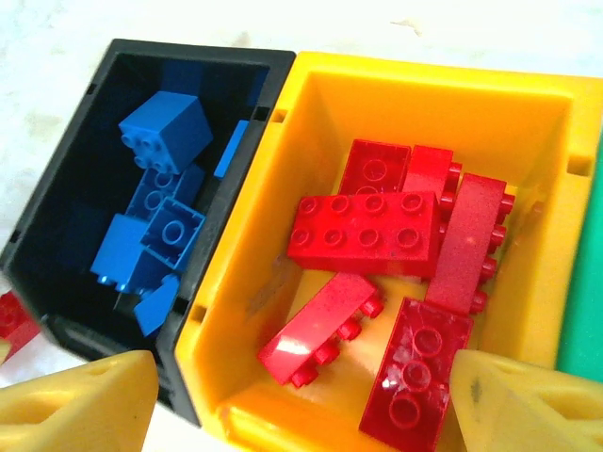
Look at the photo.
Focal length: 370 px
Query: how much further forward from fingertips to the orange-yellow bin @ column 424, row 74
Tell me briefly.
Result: About 90 mm along the axis.
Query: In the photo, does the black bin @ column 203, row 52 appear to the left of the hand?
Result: Yes.
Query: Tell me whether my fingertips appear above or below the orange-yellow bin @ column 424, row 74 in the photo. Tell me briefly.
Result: The fingertips appear below the orange-yellow bin @ column 424, row 74 in the photo.
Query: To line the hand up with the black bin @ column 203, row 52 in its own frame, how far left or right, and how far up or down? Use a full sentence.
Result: Move the gripper 51 mm to the left and 72 mm up.
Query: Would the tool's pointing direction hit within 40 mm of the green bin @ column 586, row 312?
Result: No.
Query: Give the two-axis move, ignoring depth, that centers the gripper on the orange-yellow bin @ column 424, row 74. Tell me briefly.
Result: I'd say 49 mm to the right and 64 mm up.
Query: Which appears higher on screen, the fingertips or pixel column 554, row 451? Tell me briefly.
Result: In the camera image, the fingertips appear higher than pixel column 554, row 451.
